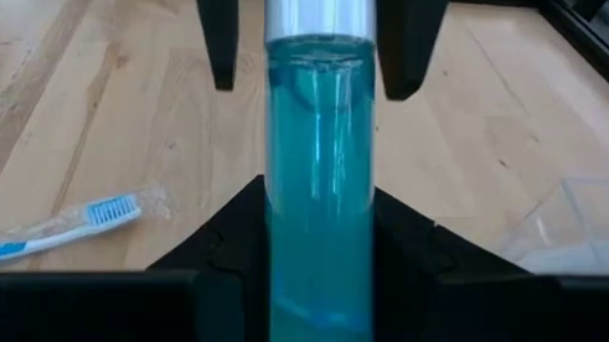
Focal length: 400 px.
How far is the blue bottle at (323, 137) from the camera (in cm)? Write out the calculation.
Real size ≈ 1.9 cm
Opposite edges: (268, 137), (372, 137)
Apparent size = 372 − 268 = 104 px
Depth = focal length × real size ÷ apparent size = 400 × 1.9 ÷ 104 = 7.3 cm
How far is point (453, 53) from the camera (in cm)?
41.7
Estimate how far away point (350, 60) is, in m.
0.073
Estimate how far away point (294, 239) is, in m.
0.070
